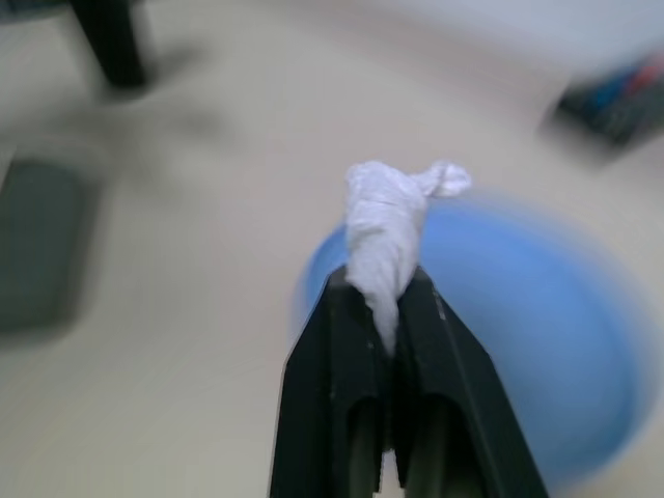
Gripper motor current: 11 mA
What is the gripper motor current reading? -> 11 mA
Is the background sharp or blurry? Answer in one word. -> Blurry
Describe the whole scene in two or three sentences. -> A black gripper holds a twisted, crumpled white piece of what looks like tissue or cloth above a pale surface. Behind it is a round blue object, perhaps a bowl or plate. Blurry dark objects sit at the left and in the upper right corner.
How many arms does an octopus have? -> Eight arms
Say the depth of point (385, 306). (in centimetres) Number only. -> 6.8
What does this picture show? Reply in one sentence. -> It shows a dark gripper pinching a crumpled white scrap, with a round blue object on a pale surface behind it.
